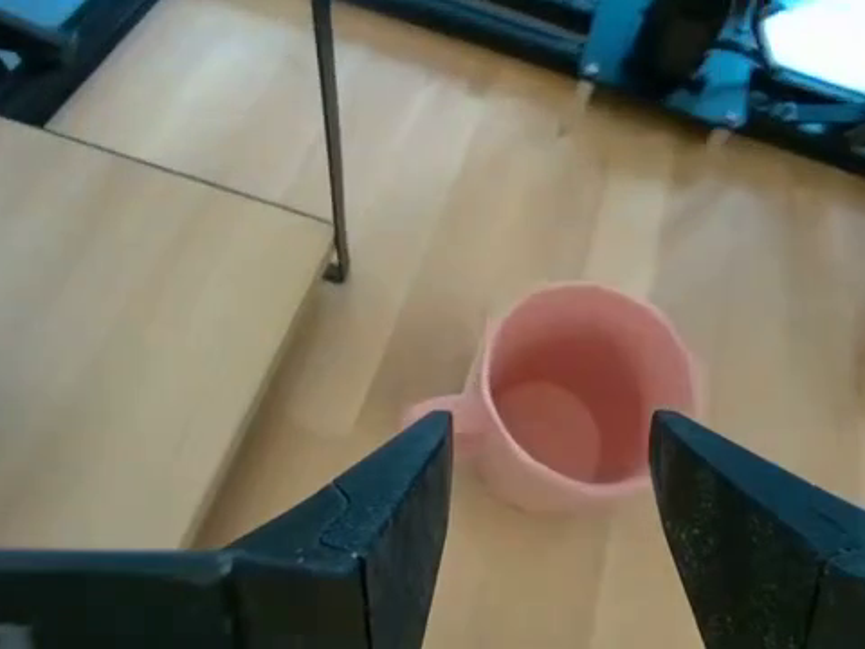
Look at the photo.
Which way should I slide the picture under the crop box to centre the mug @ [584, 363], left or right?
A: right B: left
B
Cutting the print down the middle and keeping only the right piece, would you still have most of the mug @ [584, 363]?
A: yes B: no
A
